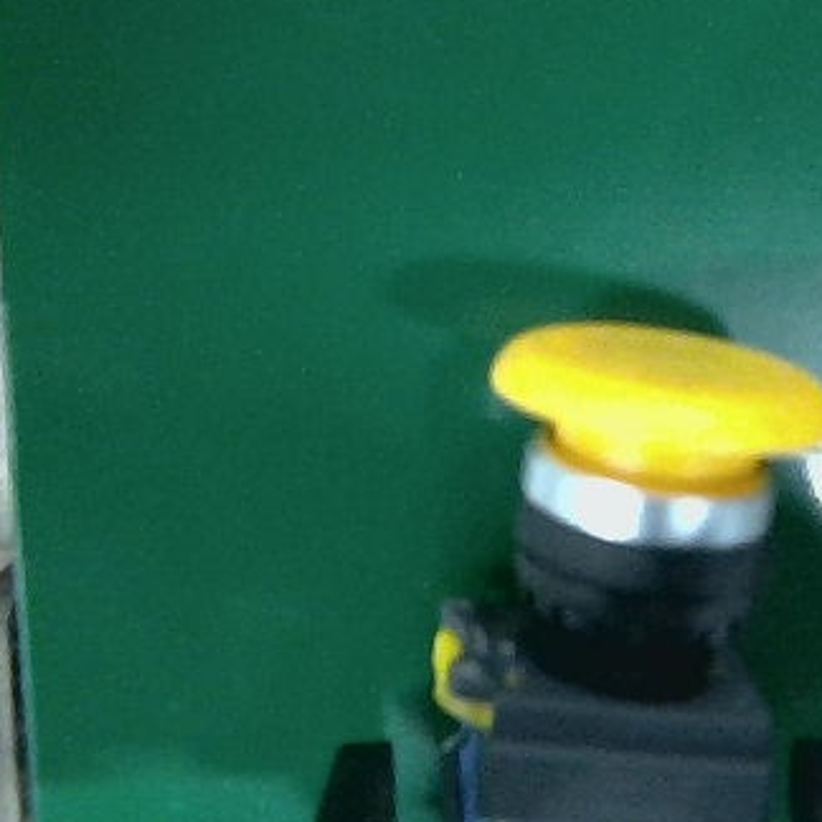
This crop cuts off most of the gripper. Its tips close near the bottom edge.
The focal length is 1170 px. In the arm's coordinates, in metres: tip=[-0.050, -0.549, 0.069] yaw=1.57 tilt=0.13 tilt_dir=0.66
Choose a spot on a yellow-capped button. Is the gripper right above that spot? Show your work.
Yellow-capped button: at (653, 407)
Where the gripper would land: (602, 794)
Error right in the picture ≈ 0.002 m
Error up in the picture ≈ 0.060 m
Picture right, in the arm's axes = (cos(yaw), sin(yaw)) = (cos(1.57), sin(1.57)) = (0.001, 1.000)
Picture up, in the arm's axes = (-sin(yaw), cos(yaw)) = (-1.000, 0.001)
Move = error right × picture right + error up × picture up = 0.002 × (0.001, 1.000) + 0.060 × (-1.000, 0.001) = (-0.060, 0.002) m
Target = tip + move = (-0.050, -0.549) + (-0.060, 0.002) = (-0.110, -0.547) m
Length of the move = √((-0.060)² + 0.002²) = 0.060 m
Lined up (within 0.02 m)? 0.060 ≥ 0.02, so no
